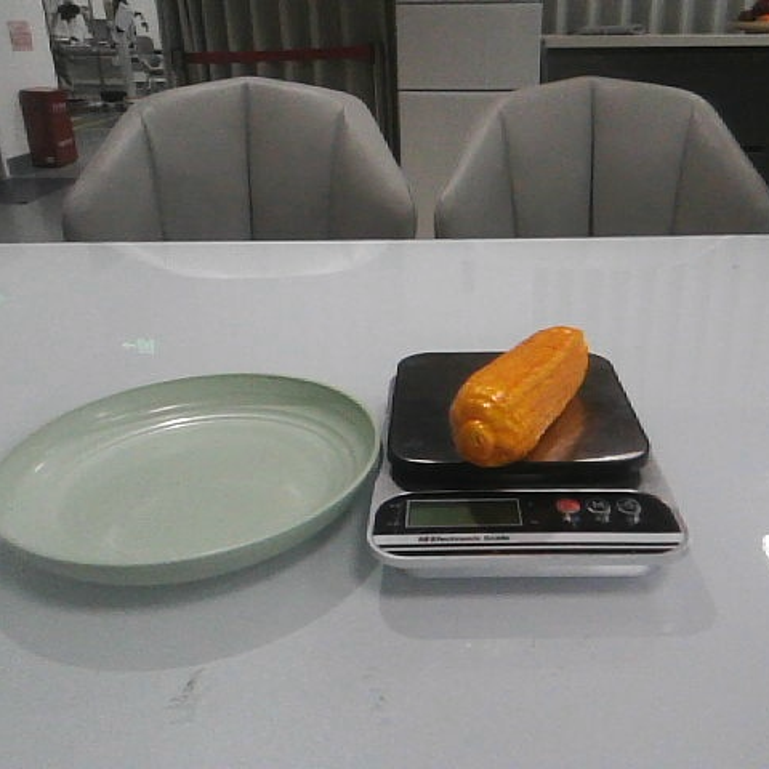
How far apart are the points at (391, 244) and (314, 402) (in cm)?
66.7
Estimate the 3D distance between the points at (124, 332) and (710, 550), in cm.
52.8
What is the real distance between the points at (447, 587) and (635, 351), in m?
0.324
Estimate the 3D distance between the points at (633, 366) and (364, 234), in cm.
63.4
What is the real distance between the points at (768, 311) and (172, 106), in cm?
93.2
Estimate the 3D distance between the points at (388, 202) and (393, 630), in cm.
86.6
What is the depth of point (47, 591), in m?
0.366
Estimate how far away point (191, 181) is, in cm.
118.1
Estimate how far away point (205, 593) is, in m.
0.365
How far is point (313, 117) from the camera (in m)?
1.199
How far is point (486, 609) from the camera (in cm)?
35.5
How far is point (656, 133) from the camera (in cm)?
119.6
